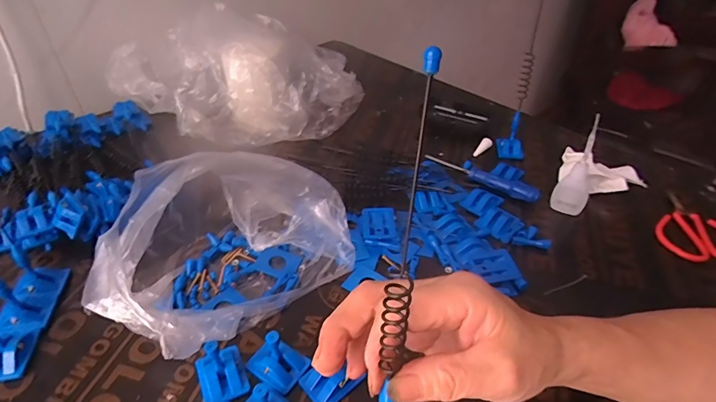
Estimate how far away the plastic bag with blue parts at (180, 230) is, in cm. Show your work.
Edges: (94, 256), (354, 254)
Real span parallel to the image plane: about 23.4 cm
Span in pixels = sqrt((354 - 94)^2 + (256 - 254)^2) = 260 px
Focal length: about 420 px
Distance from the camera = focal length * real span / span in pixels = 420 * 23.4 / 260 = 37.8 cm
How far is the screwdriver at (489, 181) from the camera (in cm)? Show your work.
Edges: (425, 157), (539, 191)
Real span parallel to the image plane: about 14.9 cm
Span in pixels = sqrt((539 - 425)^2 + (191 - 157)^2) = 119 px
Distance from the camera = focal length * real span / span in pixels = 420 * 14.9 / 119 = 52.6 cm
